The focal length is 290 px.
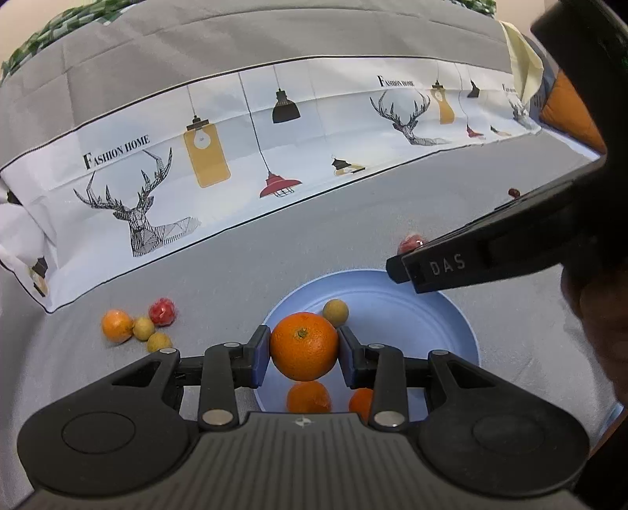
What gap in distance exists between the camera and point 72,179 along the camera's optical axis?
36.8 centimetres

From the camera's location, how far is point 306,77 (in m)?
0.50

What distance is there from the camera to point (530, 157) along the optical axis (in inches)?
22.03

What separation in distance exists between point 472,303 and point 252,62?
533 mm

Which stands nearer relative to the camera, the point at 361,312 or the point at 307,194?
the point at 361,312

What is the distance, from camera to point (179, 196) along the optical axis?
47.3cm

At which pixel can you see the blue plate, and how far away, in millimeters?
[431,314], 270 millimeters

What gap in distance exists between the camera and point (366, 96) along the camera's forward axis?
55.9 cm

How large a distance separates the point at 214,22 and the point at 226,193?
0.34 metres

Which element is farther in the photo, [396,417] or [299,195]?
[299,195]

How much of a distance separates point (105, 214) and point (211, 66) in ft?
1.08

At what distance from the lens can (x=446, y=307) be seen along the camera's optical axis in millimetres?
260

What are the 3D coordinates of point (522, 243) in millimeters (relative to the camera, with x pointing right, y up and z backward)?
(64, 6, -69)

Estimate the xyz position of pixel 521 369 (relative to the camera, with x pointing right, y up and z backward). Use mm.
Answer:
(207, -103, -209)

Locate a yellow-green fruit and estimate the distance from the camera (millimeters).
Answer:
(336, 312), 273 millimeters

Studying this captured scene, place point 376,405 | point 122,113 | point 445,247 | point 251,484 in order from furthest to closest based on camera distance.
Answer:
1. point 122,113
2. point 445,247
3. point 376,405
4. point 251,484

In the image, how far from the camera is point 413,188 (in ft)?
1.54

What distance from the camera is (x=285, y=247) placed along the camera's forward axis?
15.20 inches

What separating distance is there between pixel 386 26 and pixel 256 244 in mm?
606
